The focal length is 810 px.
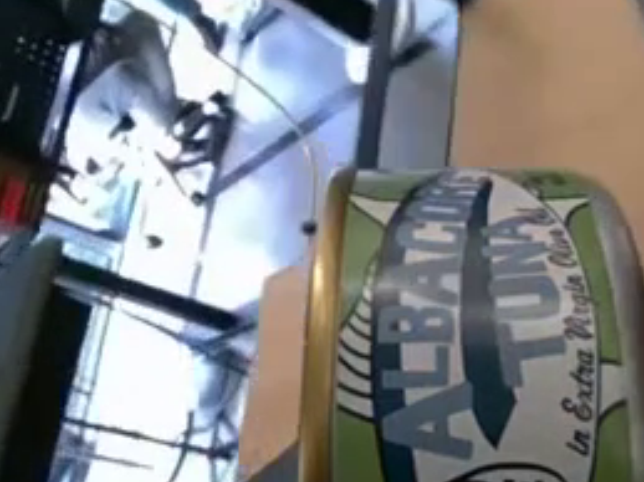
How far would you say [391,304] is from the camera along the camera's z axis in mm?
84

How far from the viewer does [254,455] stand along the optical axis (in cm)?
59.1

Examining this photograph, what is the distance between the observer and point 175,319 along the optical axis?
273.9cm

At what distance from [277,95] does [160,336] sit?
3.158ft

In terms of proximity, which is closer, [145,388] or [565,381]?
[565,381]

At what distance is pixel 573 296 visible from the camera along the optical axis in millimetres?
83

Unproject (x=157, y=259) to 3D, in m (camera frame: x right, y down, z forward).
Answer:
(-0.574, 0.072, 2.943)

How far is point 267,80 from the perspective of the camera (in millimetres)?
3145

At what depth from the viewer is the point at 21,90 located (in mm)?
2129

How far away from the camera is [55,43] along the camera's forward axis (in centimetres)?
220.7

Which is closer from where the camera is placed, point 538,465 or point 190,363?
point 538,465

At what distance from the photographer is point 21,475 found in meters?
0.686

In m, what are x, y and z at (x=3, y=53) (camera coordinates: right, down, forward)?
(-0.780, -0.458, 2.123)

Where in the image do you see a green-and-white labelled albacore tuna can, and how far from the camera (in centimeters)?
(483, 465), 7.3 centimeters

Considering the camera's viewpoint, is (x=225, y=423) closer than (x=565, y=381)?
No

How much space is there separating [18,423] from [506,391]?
0.691 metres

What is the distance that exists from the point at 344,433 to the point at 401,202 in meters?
0.030

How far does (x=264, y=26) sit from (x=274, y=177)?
2.699 ft
